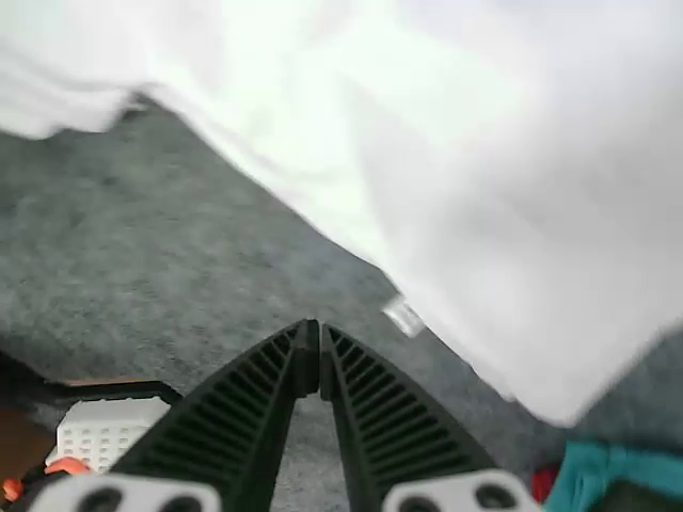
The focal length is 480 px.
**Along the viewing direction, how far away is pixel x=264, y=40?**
Roughly 15.3cm from the viewpoint.

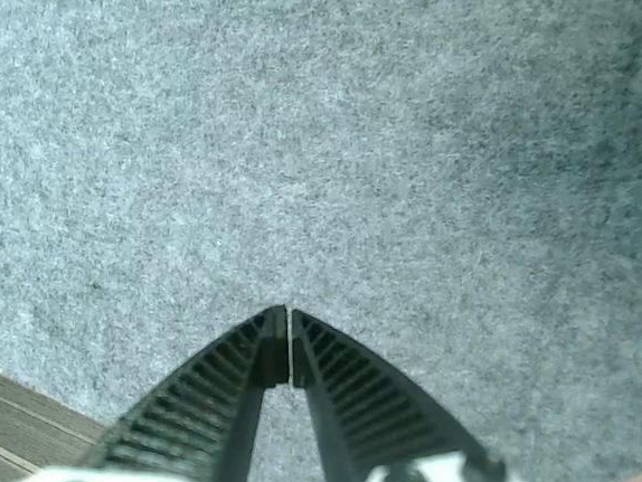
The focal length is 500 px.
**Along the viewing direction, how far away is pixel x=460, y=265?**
Roughly 21.4cm from the viewpoint.

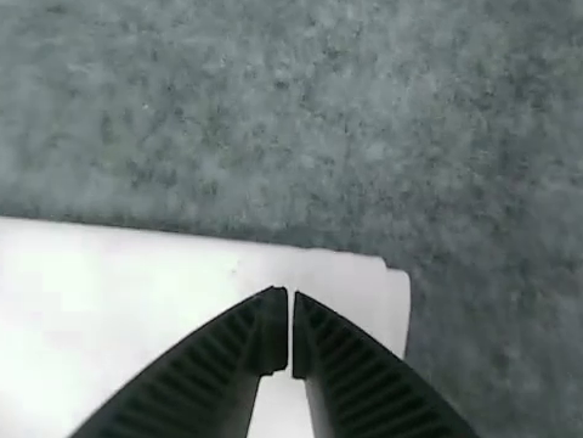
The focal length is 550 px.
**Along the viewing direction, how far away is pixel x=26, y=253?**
Roughly 14.6cm from the viewpoint.

